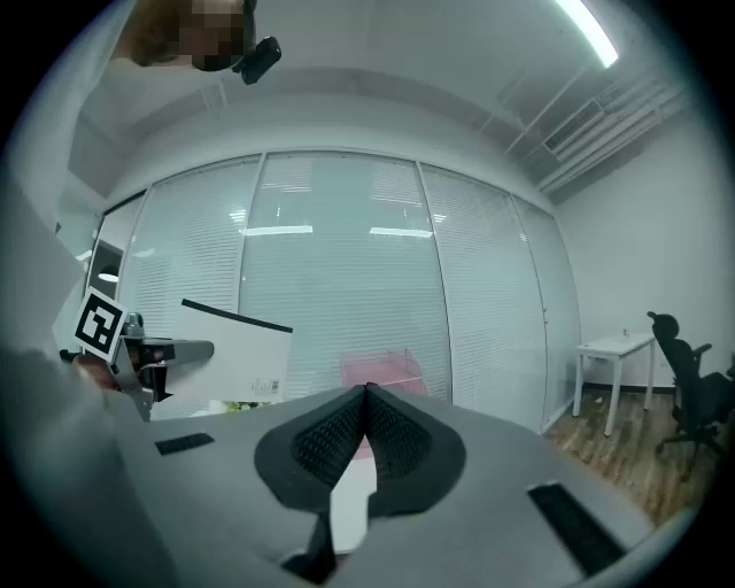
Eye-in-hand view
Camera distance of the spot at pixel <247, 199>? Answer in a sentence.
The spot at pixel <247, 199> sits about 817 millimeters away.
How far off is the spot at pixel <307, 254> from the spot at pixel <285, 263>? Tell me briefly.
~118 millimeters
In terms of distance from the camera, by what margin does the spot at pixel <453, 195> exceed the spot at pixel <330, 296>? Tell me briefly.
Around 336 millimeters deeper.
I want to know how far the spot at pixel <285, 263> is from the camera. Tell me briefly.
About 804 millimeters.
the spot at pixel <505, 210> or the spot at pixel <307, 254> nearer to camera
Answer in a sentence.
I'd say the spot at pixel <307, 254>.
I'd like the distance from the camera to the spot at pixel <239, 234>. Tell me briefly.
About 771 millimeters.
